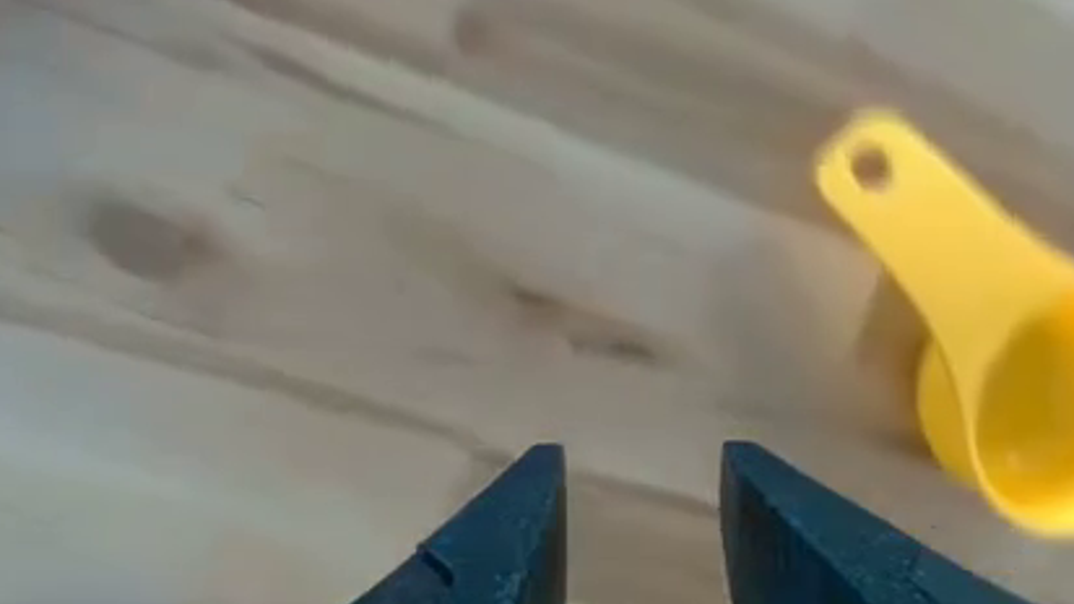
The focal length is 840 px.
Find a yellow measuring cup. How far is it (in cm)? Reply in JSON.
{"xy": [1057, 384], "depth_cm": 24.9}
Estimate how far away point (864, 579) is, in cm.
6.9
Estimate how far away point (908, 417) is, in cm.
26.9
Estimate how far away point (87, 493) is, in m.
0.228
